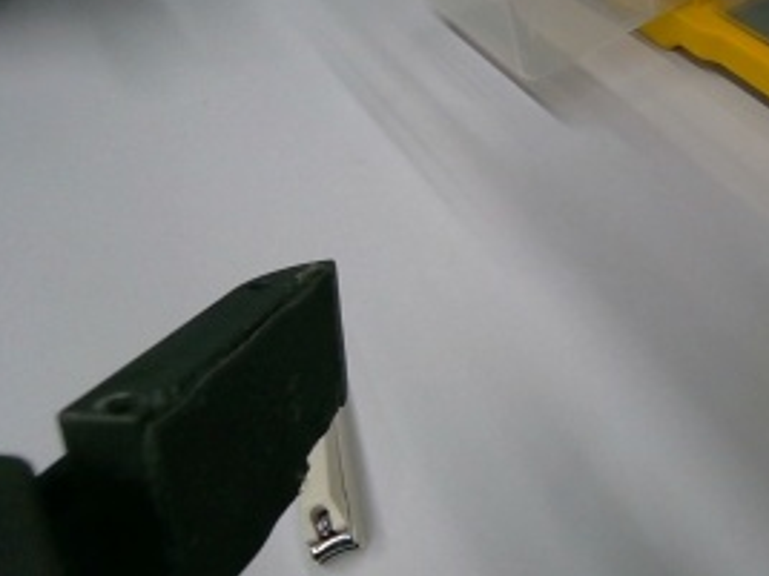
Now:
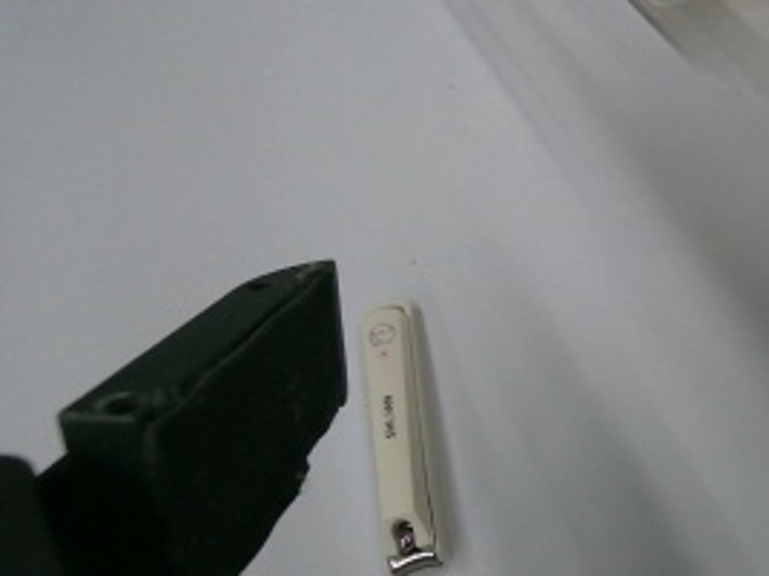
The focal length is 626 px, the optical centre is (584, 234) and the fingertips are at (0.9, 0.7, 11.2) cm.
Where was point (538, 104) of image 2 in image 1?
[437, 168]
